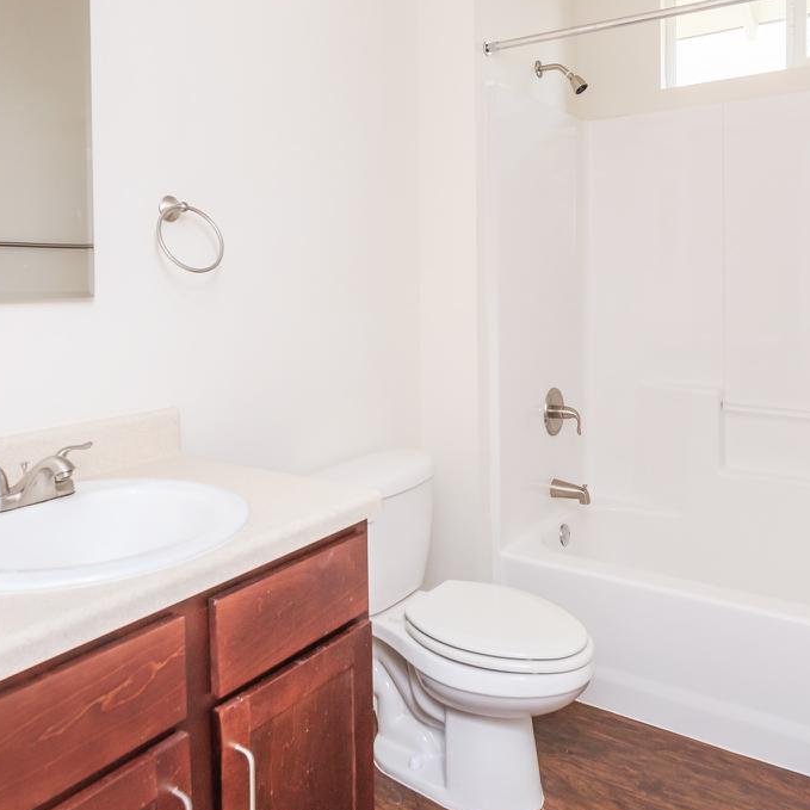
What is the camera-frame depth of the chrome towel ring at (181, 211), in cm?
158.2
